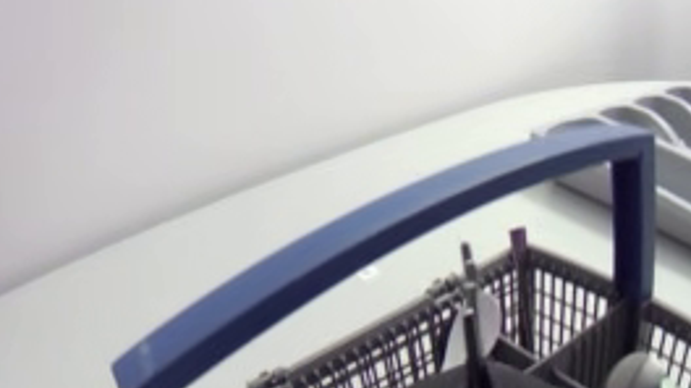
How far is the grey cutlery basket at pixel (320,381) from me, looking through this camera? Around 26.2 centimetres
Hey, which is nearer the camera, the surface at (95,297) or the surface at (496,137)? The surface at (95,297)
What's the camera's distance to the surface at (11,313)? Around 57.5 centimetres
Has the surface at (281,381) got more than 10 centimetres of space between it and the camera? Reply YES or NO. YES
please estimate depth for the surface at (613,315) Around 24.8 centimetres
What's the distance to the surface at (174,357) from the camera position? Around 13.5 centimetres
